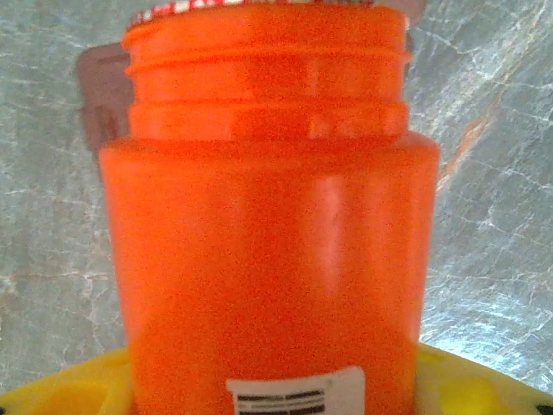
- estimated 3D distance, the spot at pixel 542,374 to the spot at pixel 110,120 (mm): 229
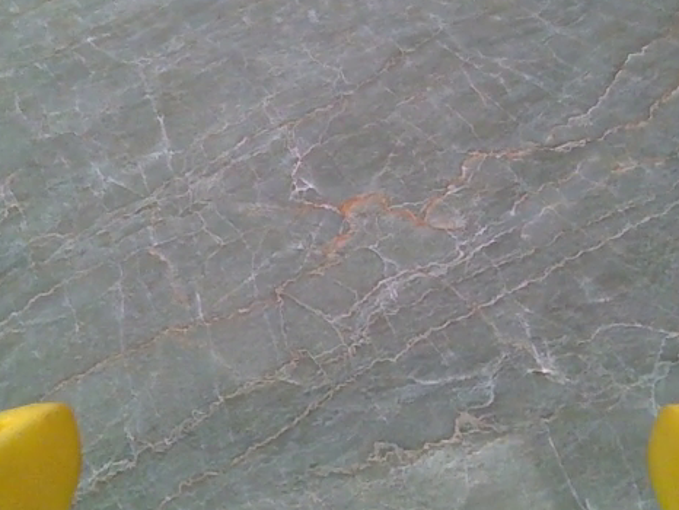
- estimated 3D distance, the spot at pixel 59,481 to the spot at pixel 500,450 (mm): 104
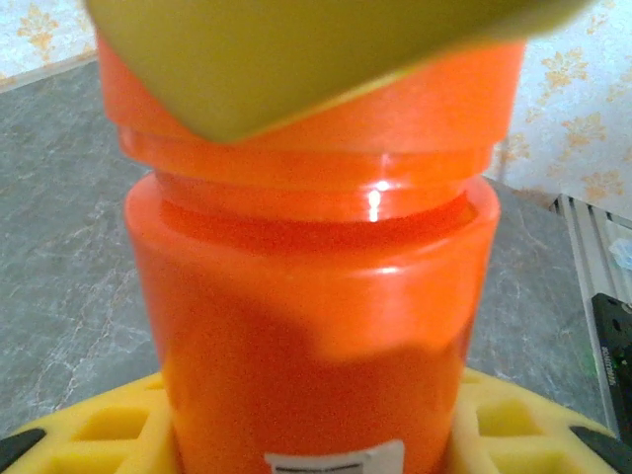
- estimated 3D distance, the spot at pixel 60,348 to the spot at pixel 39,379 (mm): 23
